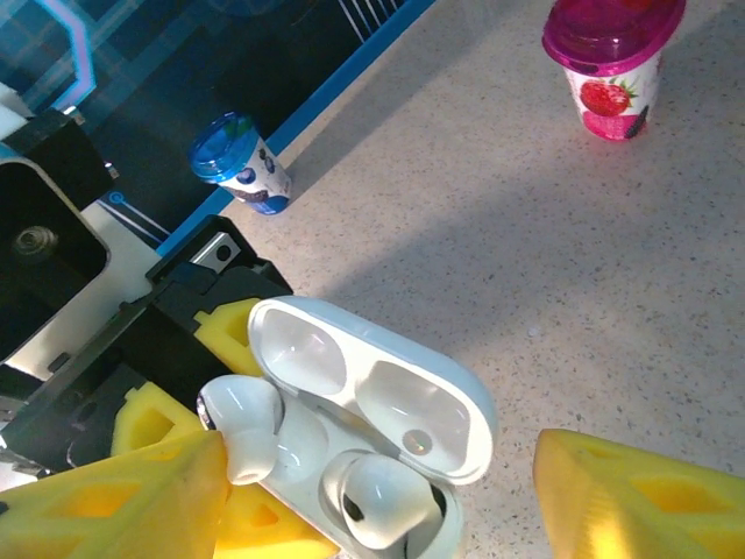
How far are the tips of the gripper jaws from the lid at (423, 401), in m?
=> 0.017 m away.
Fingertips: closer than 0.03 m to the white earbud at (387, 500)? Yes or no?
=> Yes.
